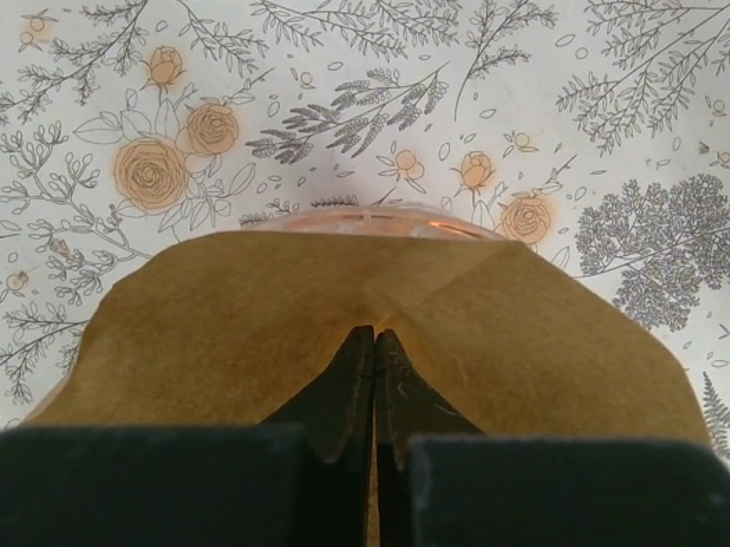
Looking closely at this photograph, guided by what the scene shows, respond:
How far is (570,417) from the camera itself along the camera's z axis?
112mm

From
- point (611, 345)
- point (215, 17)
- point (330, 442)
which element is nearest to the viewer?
point (330, 442)

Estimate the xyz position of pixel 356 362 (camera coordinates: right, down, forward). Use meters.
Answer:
(-0.002, 0.019, 0.114)

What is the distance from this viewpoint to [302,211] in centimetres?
29.5

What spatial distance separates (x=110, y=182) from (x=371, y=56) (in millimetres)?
155

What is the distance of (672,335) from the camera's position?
0.306 meters

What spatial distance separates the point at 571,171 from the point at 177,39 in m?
0.221

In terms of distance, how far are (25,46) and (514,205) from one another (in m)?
0.271

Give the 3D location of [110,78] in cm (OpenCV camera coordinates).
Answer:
(-13.4, -10.3, 28.4)

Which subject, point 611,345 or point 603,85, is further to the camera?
point 603,85

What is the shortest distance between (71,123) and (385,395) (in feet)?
0.882

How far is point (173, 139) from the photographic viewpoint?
289mm

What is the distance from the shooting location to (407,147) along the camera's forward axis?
29.0cm

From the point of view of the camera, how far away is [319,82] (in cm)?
28.6

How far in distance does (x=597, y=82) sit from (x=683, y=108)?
0.051m

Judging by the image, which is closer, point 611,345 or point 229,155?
point 611,345

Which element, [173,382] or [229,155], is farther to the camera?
[229,155]

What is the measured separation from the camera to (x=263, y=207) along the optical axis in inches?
11.58

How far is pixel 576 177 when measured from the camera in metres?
0.293

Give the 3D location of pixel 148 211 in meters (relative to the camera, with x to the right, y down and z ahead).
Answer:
(-0.117, -0.034, 0.294)

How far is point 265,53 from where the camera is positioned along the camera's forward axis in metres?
0.283

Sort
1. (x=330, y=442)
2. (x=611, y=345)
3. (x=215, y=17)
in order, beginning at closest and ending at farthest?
(x=330, y=442)
(x=611, y=345)
(x=215, y=17)

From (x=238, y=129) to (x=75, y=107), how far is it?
8.6 centimetres
